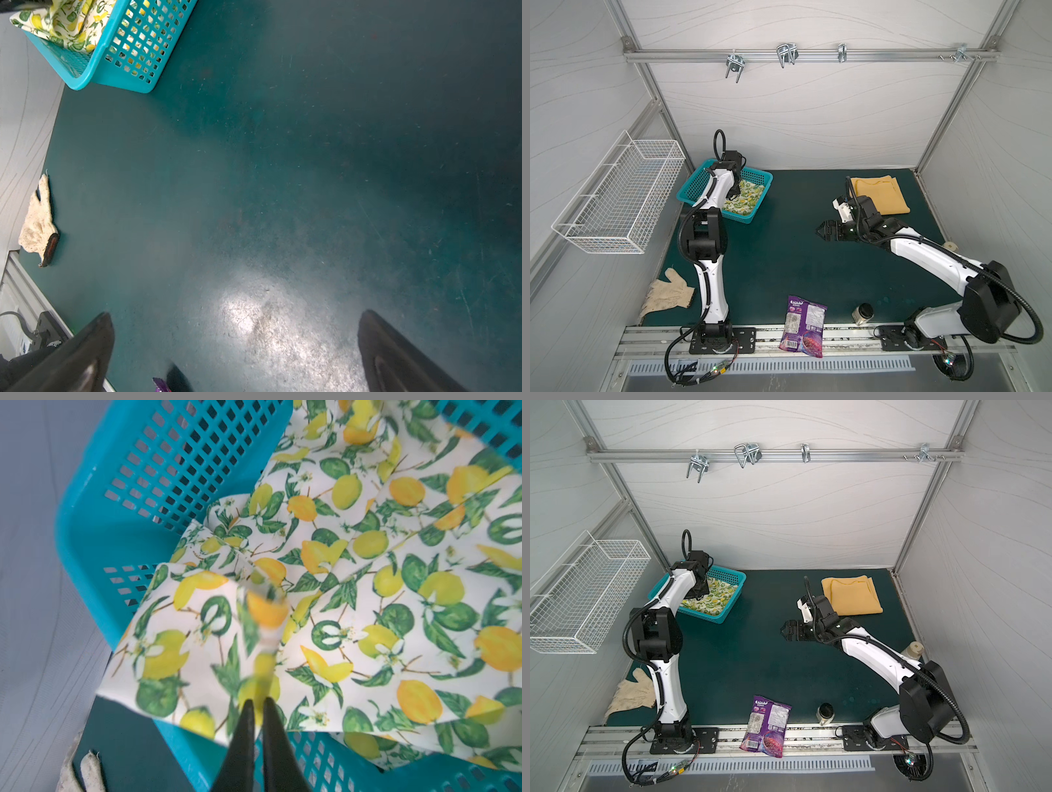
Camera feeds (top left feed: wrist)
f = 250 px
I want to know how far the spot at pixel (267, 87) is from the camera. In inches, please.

10.9 inches

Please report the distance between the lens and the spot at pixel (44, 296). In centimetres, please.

43.5 centimetres

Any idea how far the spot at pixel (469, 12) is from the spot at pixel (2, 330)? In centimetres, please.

88.1 centimetres

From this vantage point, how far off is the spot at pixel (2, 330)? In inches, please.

19.1 inches

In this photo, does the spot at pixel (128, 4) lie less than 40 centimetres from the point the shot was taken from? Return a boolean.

True

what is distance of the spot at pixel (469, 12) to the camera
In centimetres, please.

21.0 centimetres

